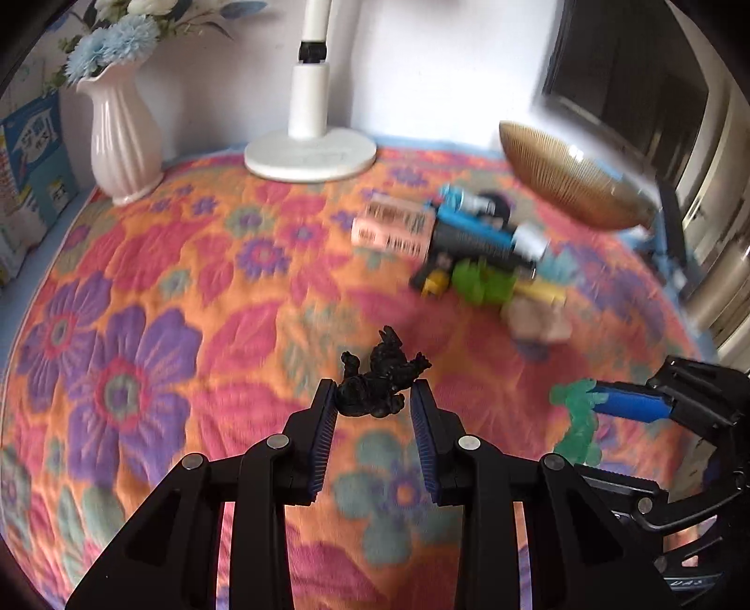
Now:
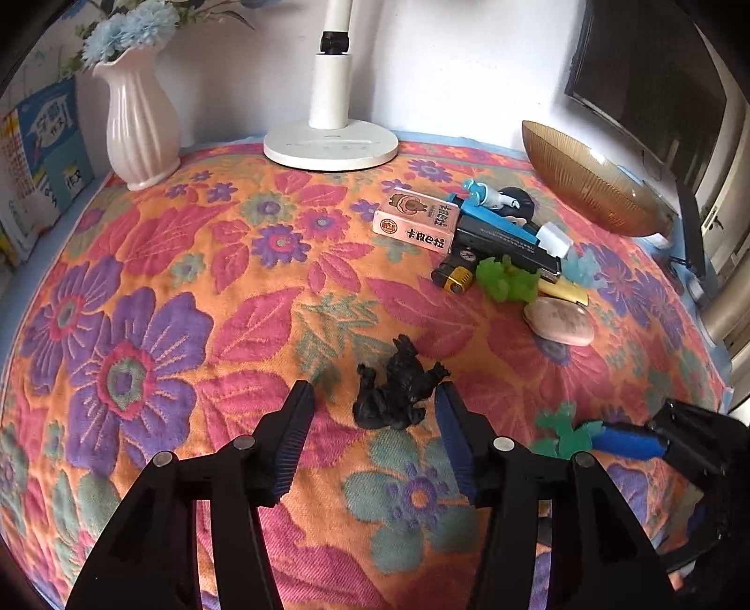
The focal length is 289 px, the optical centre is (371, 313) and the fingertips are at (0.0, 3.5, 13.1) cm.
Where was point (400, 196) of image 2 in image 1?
[377, 204]
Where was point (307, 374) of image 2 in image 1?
[293, 382]
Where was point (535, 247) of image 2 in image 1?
[511, 250]
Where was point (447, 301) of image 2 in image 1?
[425, 306]
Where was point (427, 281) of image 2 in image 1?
[405, 287]
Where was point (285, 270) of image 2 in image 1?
[269, 281]
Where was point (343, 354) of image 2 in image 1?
[327, 361]
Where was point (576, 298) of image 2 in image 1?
[553, 297]
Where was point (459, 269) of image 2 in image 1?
[436, 274]
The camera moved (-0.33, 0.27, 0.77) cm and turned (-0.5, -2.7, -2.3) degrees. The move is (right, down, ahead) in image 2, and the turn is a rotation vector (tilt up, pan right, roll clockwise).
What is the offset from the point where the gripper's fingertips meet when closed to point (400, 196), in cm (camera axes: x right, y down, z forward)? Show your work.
Match in image 1: (377, 204)
Lens distortion: small
Without the rotation = (377, 204) rotated by (0.5, 2.7, 2.3) degrees = (395, 201)
Shift in x = 395 - 400 = -5 px, too small to triangulate
Depth by eye ≈ 19.7 cm
Right of the camera ≈ 2.1 cm
Down from the camera ≈ -8.5 cm
Offset = (right, down, depth) - fingertips = (2.1, -8.5, 19.7) - (0.0, 3.5, 13.1) = (2.1, -12.0, 6.6) cm
Between the fingers? no
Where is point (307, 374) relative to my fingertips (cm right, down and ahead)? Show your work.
Match in image 1: (293, 382)
Lens distortion: small
Without the rotation = (293, 382) rotated by (0.5, 2.7, 2.3) degrees = (305, 376)
Shift in x = 305 - 307 = -2 px, too small to triangulate
Depth by eye ≈ 12.9 cm
Right of the camera ≈ -3.0 cm
Down from the camera ≈ 2.8 cm
Offset = (right, down, depth) - fingertips = (-3.0, 2.8, 12.9) - (0.0, 3.5, 13.1) = (-3.0, -0.7, -0.2) cm
Between the fingers? maybe
